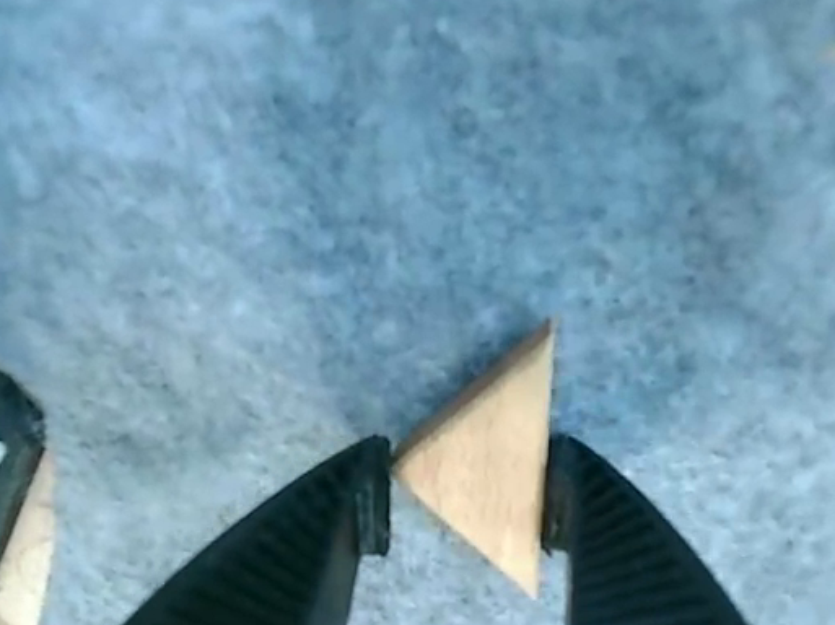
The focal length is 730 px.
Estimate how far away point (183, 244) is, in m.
0.11
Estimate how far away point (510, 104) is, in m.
0.10
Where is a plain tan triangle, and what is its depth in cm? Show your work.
Pixel: (474, 463)
Edge pixels: (399, 449), (545, 459)
Size in pixels = √((545 - 399)² + (459 - 449)²) = 146 px
True size ≈ 2.3 cm
Depth = focal length × true size / size in pixels = 730 × 2.3 / 146 = 11.5 cm
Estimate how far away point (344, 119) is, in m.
0.10
